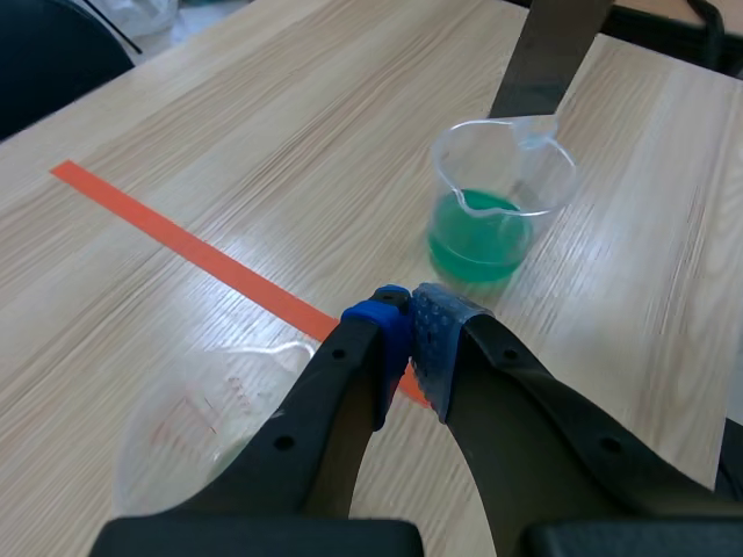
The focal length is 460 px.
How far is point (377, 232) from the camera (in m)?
0.367
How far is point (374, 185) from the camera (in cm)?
39.6
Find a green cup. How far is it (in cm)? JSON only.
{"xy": [504, 176], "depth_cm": 34.6}
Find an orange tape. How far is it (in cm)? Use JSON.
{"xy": [293, 310], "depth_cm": 32.4}
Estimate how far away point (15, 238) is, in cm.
34.8
